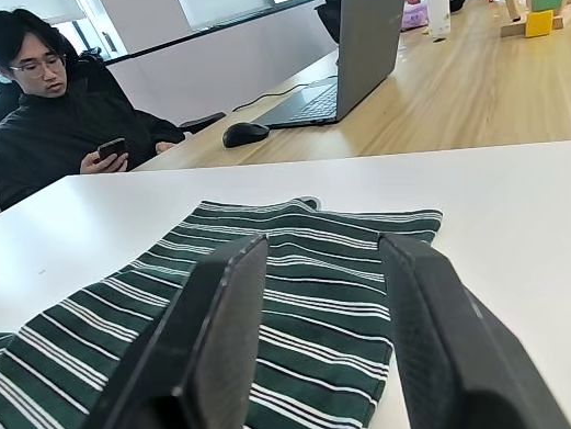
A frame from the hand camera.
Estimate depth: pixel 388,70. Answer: Approximately 0.743 m.
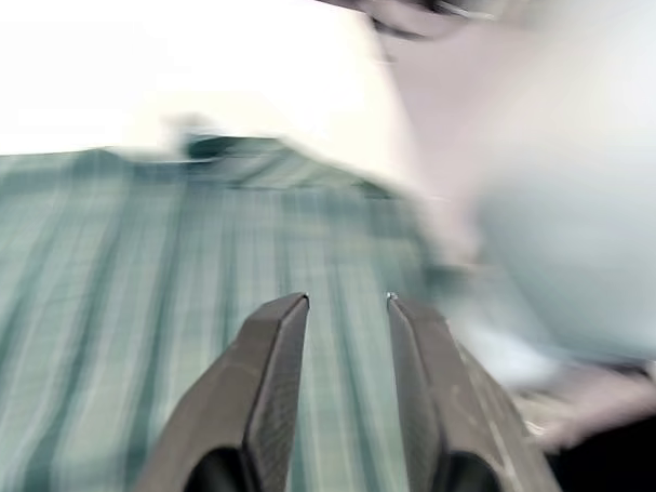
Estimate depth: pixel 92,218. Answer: Approximately 0.230 m.
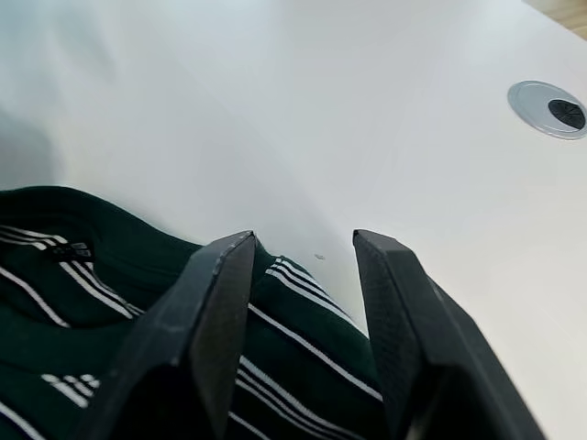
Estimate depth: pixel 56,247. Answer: Approximately 0.139 m.
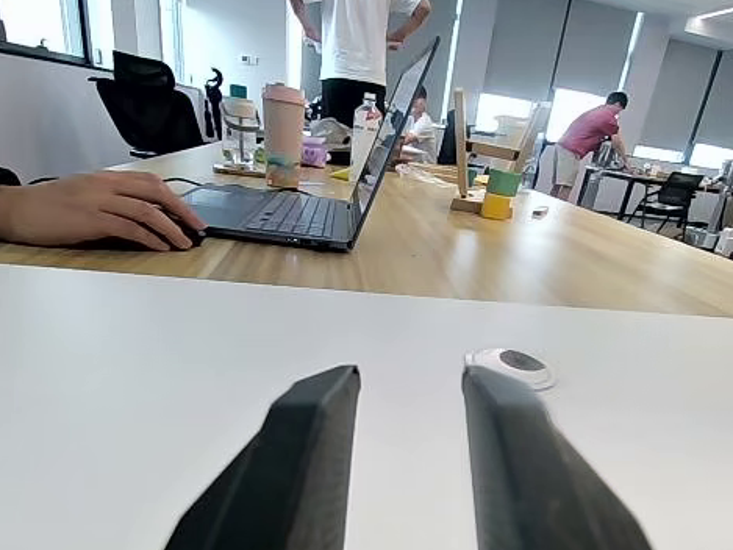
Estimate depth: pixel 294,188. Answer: Approximately 0.910 m.
